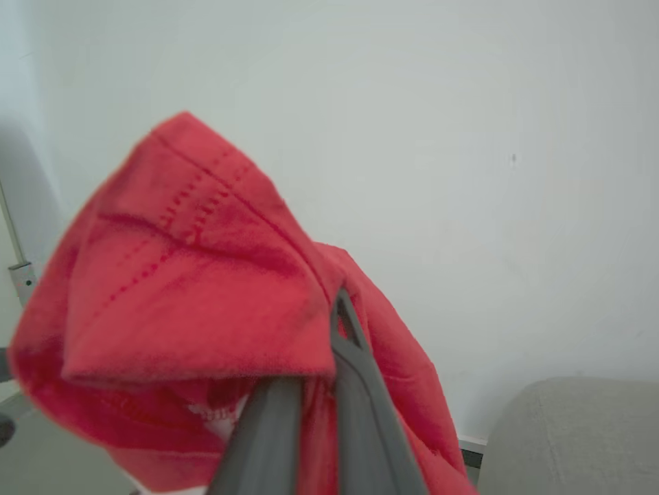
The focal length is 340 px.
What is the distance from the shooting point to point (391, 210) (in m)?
0.57

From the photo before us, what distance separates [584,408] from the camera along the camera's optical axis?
370mm

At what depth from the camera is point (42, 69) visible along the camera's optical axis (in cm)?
78.3

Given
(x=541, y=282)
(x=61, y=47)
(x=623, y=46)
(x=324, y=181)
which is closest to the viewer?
(x=623, y=46)

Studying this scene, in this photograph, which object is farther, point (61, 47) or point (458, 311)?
point (61, 47)

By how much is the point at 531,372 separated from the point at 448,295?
192 mm

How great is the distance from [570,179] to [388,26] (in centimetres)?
33.5

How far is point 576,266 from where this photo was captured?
1.583 ft

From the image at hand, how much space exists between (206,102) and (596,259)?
703 millimetres

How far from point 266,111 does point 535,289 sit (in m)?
0.53

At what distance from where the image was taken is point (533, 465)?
13.79 inches

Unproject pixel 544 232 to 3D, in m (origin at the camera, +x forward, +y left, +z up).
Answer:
(0.488, -0.313, 0.022)

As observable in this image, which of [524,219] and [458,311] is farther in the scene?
[458,311]

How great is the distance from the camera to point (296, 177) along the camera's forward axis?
0.62 meters

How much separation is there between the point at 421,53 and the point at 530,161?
0.22 meters

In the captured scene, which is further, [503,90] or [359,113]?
[359,113]

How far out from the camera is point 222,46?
0.60 meters

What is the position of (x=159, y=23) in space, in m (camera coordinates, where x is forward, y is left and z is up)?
(0.638, 0.320, 0.421)

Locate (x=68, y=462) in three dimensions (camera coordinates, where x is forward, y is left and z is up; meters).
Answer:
(0.698, 0.603, -0.494)

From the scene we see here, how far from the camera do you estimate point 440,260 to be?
55.5 centimetres

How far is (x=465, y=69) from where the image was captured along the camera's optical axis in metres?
0.48

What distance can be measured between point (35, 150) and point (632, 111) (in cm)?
113.6

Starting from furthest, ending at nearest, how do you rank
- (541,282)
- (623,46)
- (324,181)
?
(324,181) → (541,282) → (623,46)
